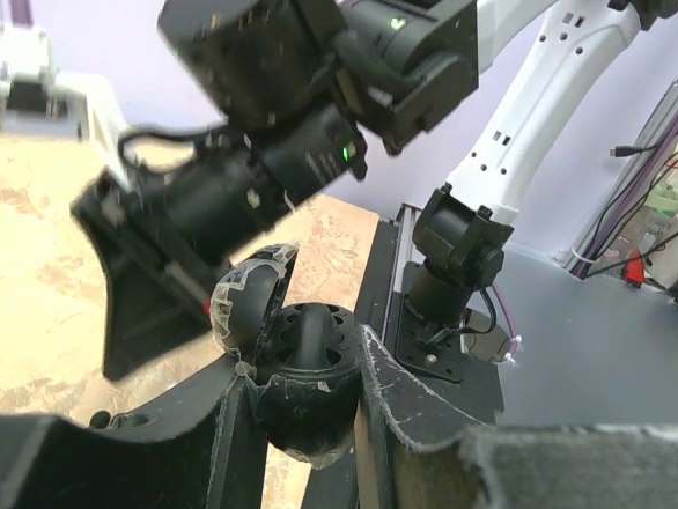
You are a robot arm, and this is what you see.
What is the depth value of pixel (258, 473)? about 4.0 inches
Can you tell how far pixel (397, 309) is from the camera? about 20.2 inches
is the camera less than 6 inches away from pixel (439, 60)
Answer yes or no. no
Tell me the distance from the viewpoint to pixel (71, 488). about 1.3 inches
What's the distance between pixel (397, 309) and pixel (449, 37)? about 12.8 inches
What depth does the camera see pixel (449, 37) at? about 9.4 inches
